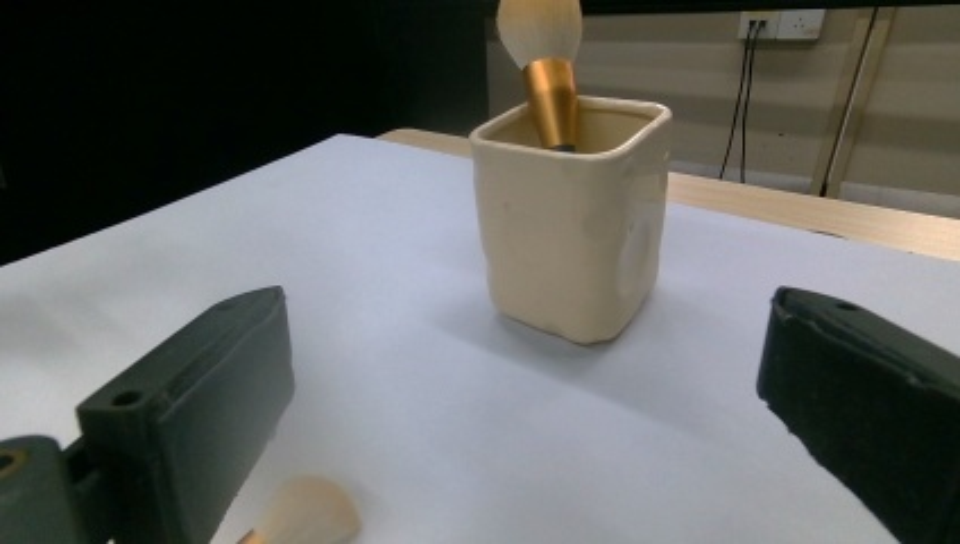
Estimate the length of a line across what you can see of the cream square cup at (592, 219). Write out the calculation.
True size ≈ 9.5 cm
Edges: (478, 212), (661, 224)
Apparent size = √((661 - 478)² + (224 - 212)²) = 183 px
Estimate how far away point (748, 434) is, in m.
0.21
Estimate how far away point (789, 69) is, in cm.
119.0
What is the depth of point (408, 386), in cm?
25.6
